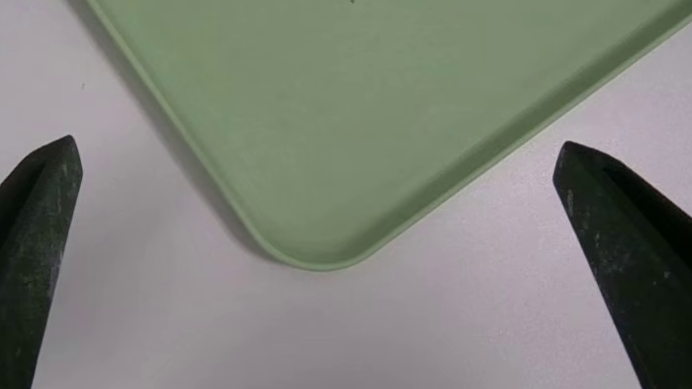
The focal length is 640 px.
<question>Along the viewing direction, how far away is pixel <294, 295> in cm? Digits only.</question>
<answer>26</answer>
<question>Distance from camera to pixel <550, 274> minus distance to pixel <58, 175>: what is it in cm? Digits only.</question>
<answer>18</answer>
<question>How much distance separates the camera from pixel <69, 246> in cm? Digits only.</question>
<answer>24</answer>
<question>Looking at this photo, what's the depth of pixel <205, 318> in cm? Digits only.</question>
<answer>26</answer>
